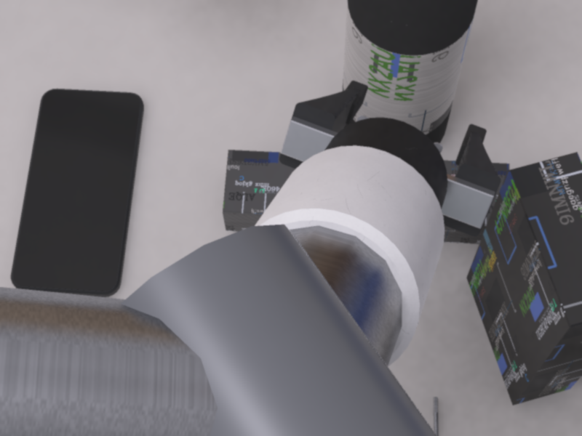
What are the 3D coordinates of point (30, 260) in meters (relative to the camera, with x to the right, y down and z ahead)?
(-0.176, 0.029, 0.764)

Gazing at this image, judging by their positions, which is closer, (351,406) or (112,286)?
(351,406)

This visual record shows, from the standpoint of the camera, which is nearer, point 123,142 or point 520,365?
point 520,365

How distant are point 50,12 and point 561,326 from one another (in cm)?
46.5

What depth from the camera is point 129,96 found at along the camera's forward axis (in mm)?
810

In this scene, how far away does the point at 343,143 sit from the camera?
46.0cm

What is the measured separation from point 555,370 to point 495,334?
0.219 feet

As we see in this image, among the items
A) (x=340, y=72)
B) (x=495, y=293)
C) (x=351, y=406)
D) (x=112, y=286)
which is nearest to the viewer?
(x=351, y=406)

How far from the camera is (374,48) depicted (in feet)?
2.177

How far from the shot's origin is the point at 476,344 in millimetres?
745

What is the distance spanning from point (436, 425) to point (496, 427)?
0.131 feet

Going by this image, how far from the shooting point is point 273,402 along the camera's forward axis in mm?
293

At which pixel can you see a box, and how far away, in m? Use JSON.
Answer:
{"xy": [534, 278], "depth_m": 0.607}

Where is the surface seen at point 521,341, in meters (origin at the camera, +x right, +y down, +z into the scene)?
(0.136, 0.073, 0.665)

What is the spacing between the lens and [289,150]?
0.505 meters

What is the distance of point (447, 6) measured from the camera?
0.620 metres

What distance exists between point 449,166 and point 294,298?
1.517 ft

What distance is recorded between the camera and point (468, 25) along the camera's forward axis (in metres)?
0.660
